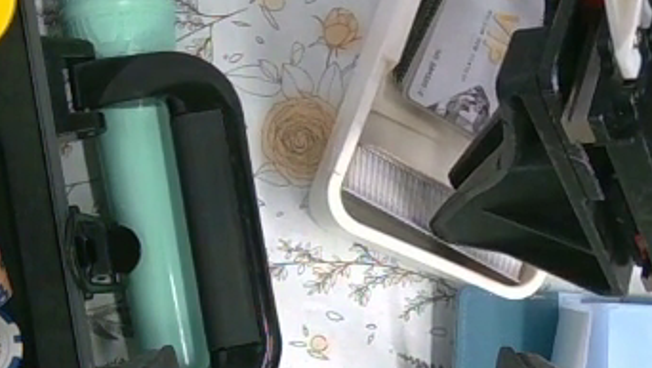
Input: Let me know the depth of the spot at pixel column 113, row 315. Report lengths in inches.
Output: Roughly 13.1 in.
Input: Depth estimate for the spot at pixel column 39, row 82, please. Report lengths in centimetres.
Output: About 29.6 cm from the camera.
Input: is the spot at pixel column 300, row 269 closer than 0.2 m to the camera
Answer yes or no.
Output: No.
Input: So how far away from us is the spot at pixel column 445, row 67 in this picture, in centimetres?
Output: About 38.4 cm.
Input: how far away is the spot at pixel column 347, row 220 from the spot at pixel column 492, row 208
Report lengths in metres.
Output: It's about 0.060 m.
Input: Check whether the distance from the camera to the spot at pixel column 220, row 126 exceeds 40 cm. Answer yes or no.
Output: No.
